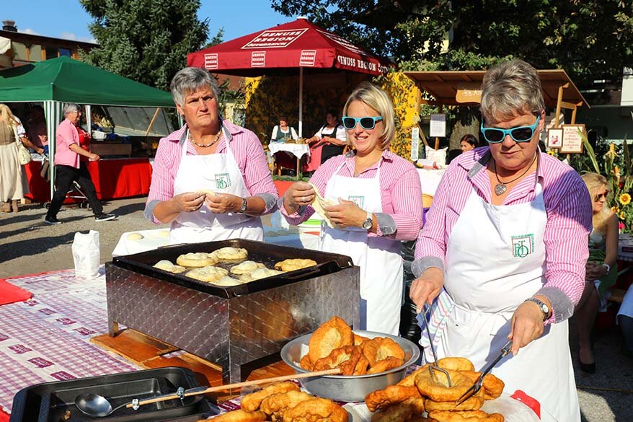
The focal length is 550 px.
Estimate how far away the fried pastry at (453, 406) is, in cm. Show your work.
Edge pixels: (424, 405), (484, 402)
True span ≈ 14.4 cm
Apparent span = √((484 - 424)² + (405 - 402)²) = 60 px
Distance from the camera = focal length · true span / apparent span = 550 · 14.4 / 60 = 132.0 cm
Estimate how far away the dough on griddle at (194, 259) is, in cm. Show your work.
Edge pixels: (176, 261), (217, 259)
True span ≈ 19.0 cm
Apparent span = √((217 - 176)² + (261 - 259)²) = 41 px
Distance from the camera = focal length · true span / apparent span = 550 · 19.0 / 41 = 254.9 cm
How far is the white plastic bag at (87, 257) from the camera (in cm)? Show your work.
Edge pixels: (85, 230), (87, 278)
True span ≈ 34.7 cm
Apparent span = √((87 - 85)² + (278 - 230)²) = 48 px
Distance from the camera = focal length · true span / apparent span = 550 · 34.7 / 48 = 397.6 cm
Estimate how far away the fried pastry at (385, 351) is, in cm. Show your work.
Edge pixels: (362, 352), (402, 349)
True span ≈ 11.8 cm
Apparent span = √((402 - 362)² + (352 - 349)²) = 40 px
Distance from the camera = focal length · true span / apparent span = 550 · 11.8 / 40 = 162.2 cm
